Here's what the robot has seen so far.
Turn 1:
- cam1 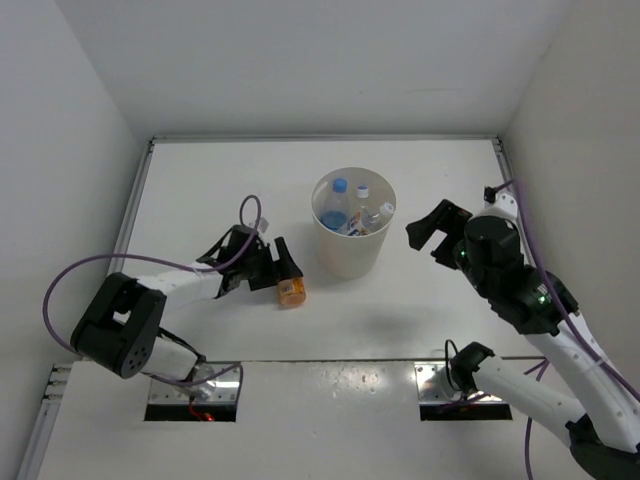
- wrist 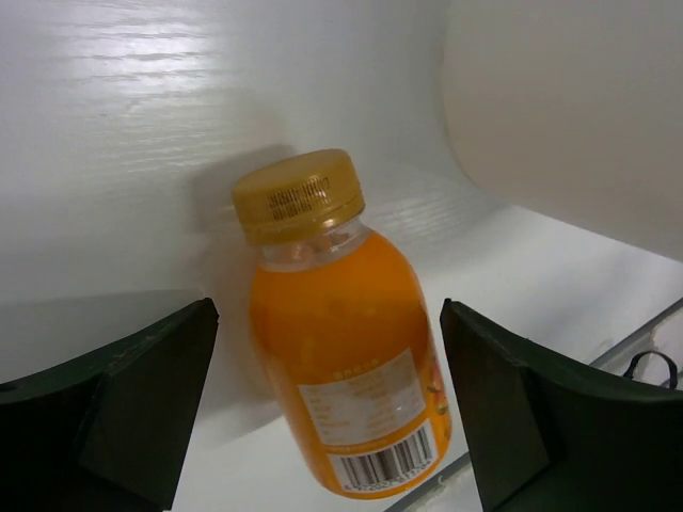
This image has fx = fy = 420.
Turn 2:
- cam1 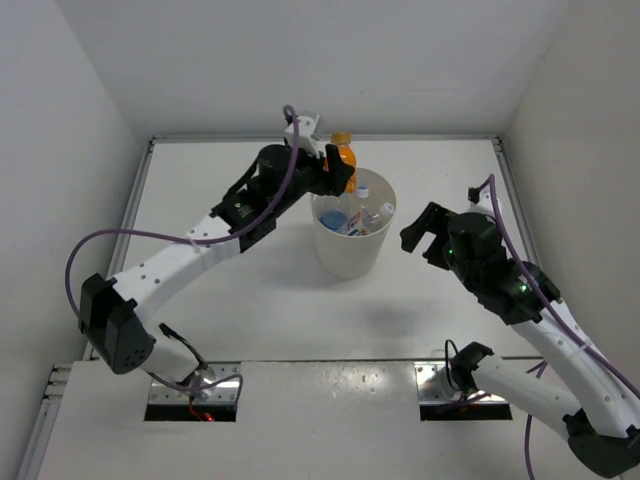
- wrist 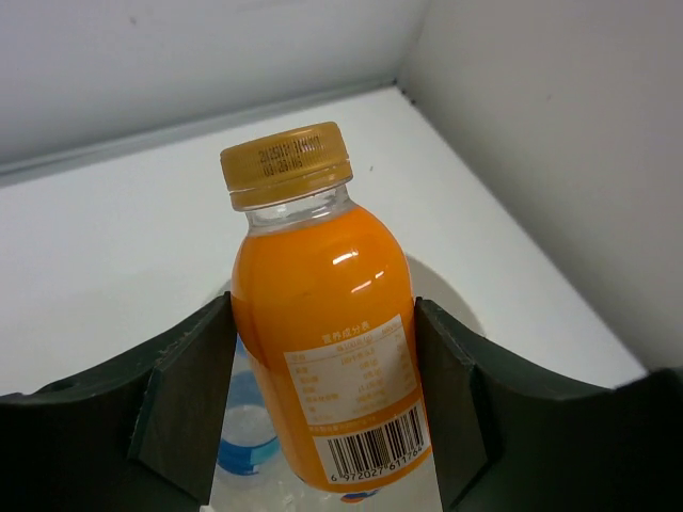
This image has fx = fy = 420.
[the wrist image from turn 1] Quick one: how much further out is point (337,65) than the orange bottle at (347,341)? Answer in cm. 3.6
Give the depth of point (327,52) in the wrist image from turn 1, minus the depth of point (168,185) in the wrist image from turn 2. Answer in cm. -39.5
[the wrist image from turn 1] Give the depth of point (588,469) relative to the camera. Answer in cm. 6.2
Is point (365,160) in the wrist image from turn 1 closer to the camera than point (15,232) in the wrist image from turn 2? yes
